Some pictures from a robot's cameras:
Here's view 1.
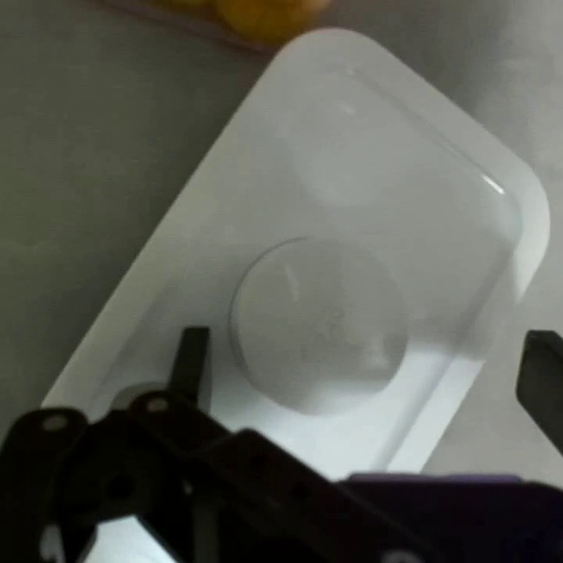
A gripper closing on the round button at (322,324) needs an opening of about six centimetres.
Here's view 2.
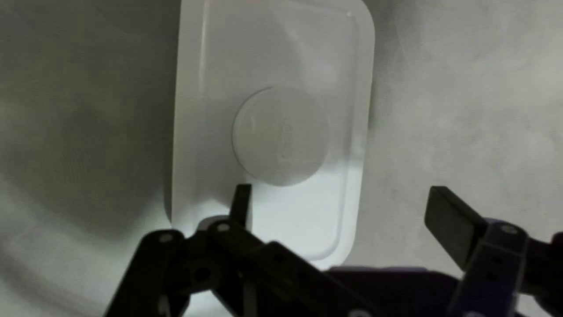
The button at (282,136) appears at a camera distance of seventeen centimetres.
